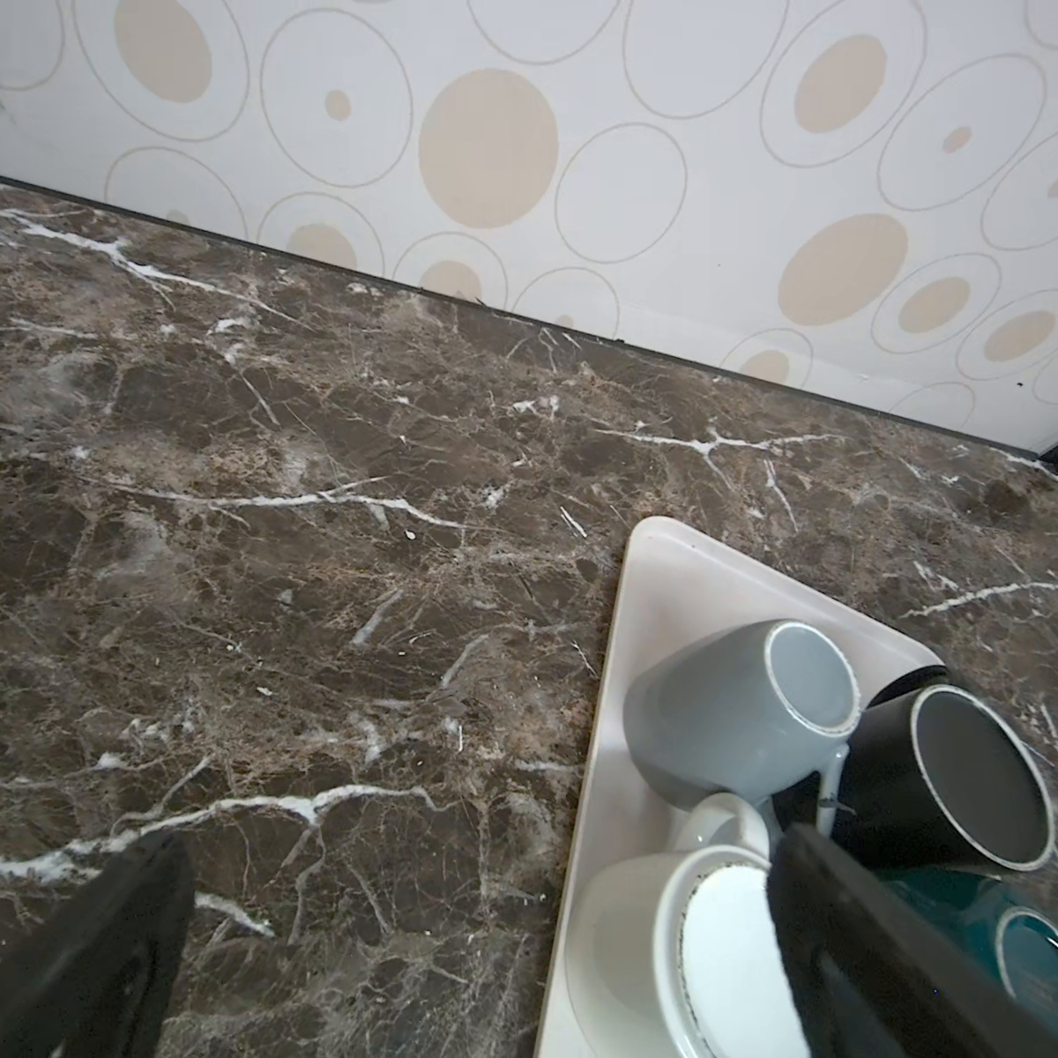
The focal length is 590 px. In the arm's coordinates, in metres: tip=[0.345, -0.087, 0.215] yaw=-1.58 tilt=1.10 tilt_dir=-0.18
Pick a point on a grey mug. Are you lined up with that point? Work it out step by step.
Grey mug: pixel (736, 705)
Going straight down, the gripper lands at: (322, 937)
Error right in the picture ≈ 0.168 m
Error up in the picture ≈ 0.082 m
Picture right, in the arm's axes = (cos(yaw), sin(yaw)) = (cos(-1.58), sin(-1.58)) = (-0.009, -1.000)
Picture up, in the arm's axes = (-sin(yaw), cos(yaw)) = (1.000, -0.009)
Move = error right × picture right + error up × picture up = 0.168 × (-0.009, -1.000) + 0.082 × (1.000, -0.009) = (0.080, -0.169) m
Goal = tip + move = (0.345, -0.087) + (0.080, -0.169) = (0.425, -0.256) m
Distance to move = √(0.080² + (-0.169)²) = 0.187 m
Lined up (within 0.02 m)? 0.187 ≥ 0.02, so no
